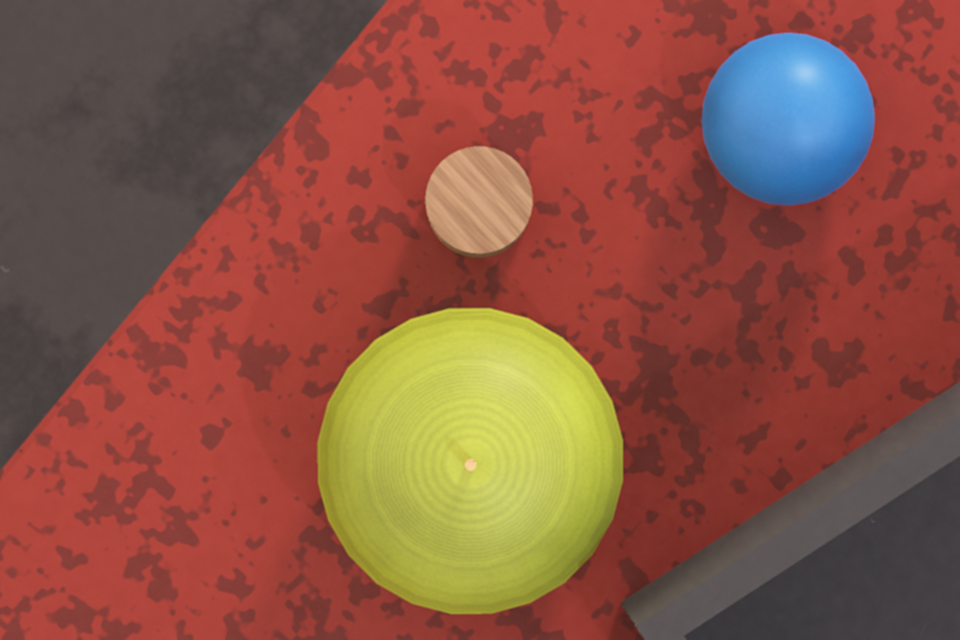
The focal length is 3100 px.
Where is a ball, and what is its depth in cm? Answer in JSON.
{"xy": [788, 119], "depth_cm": 75.2}
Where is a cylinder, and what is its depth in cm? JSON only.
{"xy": [478, 201], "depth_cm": 76.8}
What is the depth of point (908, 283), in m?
0.794
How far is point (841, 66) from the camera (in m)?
0.760
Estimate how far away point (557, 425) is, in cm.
73.0
